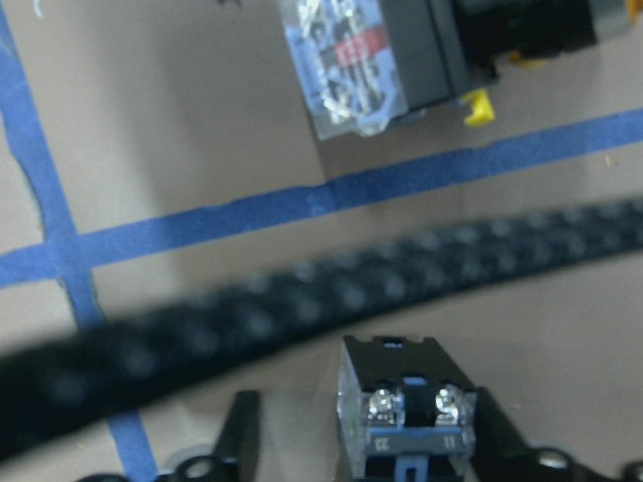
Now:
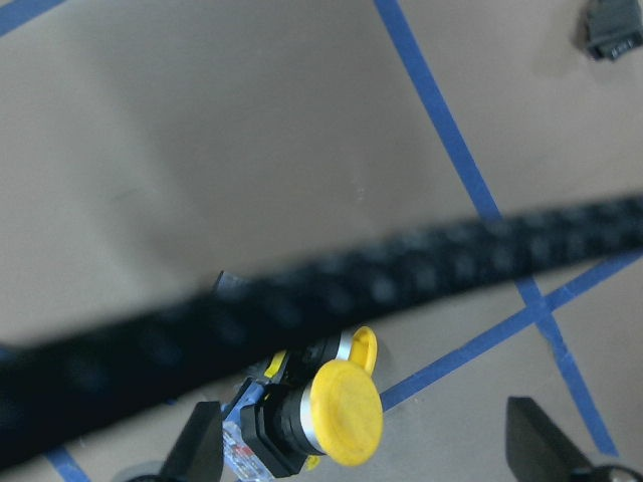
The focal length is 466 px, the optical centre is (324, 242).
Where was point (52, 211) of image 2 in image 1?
out of view
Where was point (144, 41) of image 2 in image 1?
out of view
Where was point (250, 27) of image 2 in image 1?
out of view
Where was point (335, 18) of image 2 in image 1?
out of view
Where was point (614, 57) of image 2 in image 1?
out of view
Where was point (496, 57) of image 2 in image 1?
out of view
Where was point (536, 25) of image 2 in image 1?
out of view
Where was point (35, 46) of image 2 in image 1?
out of view
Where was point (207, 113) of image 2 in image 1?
out of view
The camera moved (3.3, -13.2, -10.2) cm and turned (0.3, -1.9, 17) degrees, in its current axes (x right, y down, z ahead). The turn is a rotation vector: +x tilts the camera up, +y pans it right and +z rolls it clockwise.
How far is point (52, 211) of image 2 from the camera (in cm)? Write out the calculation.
In image 1: out of view, so can't triangulate
Depth by eye ~ 20.7 cm
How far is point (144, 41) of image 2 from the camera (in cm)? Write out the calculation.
In image 1: out of view, so can't triangulate
Depth by eye ~ 20.1 cm
